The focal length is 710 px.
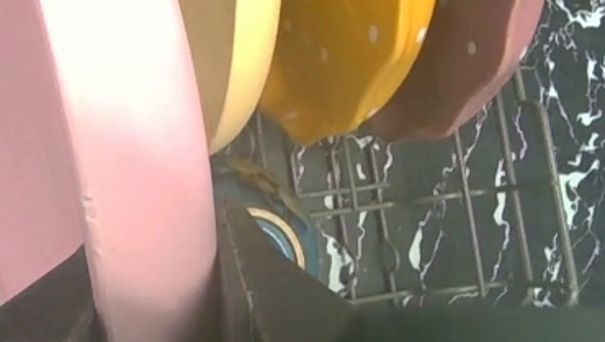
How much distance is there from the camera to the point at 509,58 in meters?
0.327

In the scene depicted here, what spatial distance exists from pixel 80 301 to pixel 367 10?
0.266m

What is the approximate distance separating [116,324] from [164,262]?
0.010m

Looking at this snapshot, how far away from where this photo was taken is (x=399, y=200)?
48.6 cm

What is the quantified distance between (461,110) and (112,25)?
0.934ft

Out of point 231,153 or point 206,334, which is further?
point 231,153

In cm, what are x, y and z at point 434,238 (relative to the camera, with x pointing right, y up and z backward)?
(2.3, -1.2, -13.3)

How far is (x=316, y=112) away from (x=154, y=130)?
28.0 centimetres

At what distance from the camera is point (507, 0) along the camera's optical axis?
12.54 inches

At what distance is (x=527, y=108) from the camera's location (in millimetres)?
540

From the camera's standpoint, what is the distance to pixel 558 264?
0.537 metres

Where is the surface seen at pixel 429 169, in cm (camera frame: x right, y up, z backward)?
(8.3, 0.2, -50.3)

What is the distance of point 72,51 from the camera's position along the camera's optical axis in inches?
3.25

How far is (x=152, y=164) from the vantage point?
3.62 inches

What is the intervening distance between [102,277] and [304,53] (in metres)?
0.316

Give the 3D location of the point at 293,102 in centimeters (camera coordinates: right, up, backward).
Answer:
(-0.6, 3.8, -39.5)

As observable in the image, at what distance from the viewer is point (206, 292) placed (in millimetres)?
103

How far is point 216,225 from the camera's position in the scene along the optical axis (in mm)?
112

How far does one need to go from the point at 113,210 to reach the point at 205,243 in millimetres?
17
